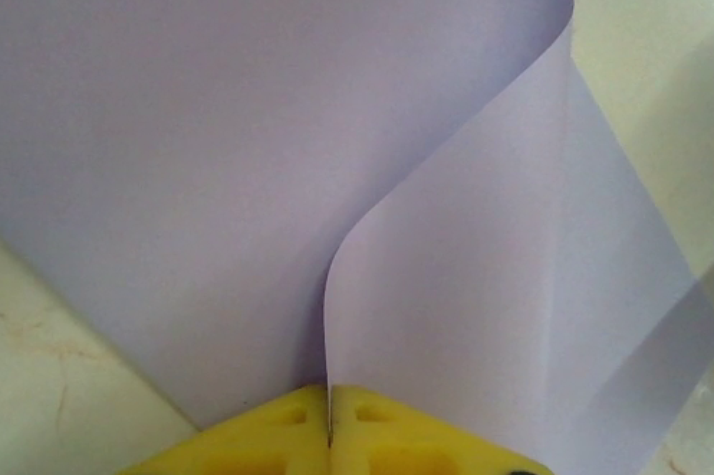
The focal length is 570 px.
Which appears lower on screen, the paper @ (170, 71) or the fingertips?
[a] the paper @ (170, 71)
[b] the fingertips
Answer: [b] the fingertips
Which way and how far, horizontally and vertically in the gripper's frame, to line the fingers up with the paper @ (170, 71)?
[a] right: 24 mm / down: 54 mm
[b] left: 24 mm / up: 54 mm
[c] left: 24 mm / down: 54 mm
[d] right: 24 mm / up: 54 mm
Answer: [b] left: 24 mm / up: 54 mm
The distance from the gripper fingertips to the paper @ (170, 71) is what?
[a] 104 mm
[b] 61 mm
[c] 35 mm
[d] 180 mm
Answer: [b] 61 mm
